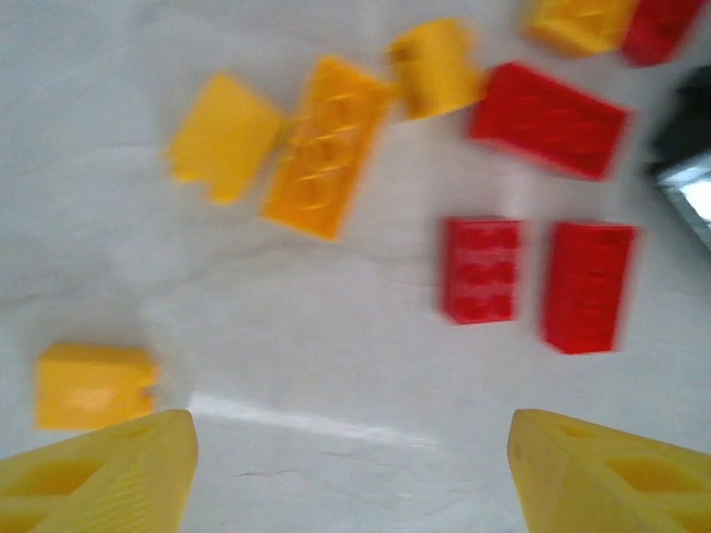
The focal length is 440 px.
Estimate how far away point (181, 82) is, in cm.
16.8
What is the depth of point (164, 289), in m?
0.19
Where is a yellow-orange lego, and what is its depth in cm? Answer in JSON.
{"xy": [92, 385], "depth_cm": 17.5}
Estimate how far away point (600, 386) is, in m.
0.25
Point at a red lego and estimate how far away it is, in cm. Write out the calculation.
Location: (534, 116)
Opposite edges: (536, 158), (563, 85)
Size in the image = √((563 - 536)² + (158 - 85)²) = 78 px
Real size ≈ 3.1 cm
Distance from the camera = focal length × real size / size in the image = 440 × 3.1 / 78 = 17.5 cm
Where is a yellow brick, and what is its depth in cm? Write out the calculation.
Location: (226, 138)
Opposite edges: (201, 179), (252, 93)
Size in the image = √((252 - 201)² + (179 - 93)²) = 100 px
Real size ≈ 3.7 cm
Distance from the camera = focal length × real size / size in the image = 440 × 3.7 / 100 = 16.3 cm
